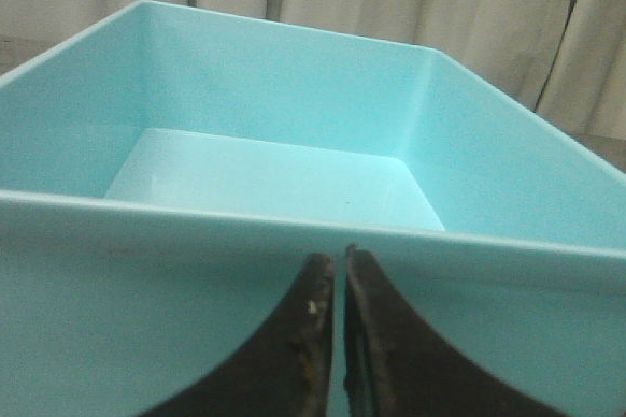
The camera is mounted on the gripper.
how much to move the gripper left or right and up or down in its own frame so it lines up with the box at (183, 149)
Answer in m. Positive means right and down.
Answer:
-0.111, 0.055
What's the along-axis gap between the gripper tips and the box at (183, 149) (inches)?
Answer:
10.9
